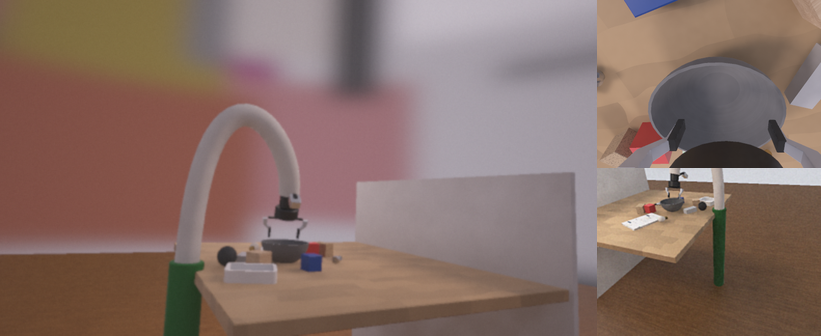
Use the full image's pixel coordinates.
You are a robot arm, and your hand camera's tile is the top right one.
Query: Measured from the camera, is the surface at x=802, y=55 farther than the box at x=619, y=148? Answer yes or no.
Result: No.
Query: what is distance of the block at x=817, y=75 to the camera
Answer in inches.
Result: About 7 inches.
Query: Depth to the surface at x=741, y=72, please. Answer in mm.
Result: About 197 millimeters.
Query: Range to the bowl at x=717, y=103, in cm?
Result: About 24 centimeters.
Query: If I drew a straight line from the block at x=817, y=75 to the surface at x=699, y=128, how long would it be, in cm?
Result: About 17 centimeters.
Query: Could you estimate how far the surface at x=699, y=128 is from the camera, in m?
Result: About 0.24 meters.
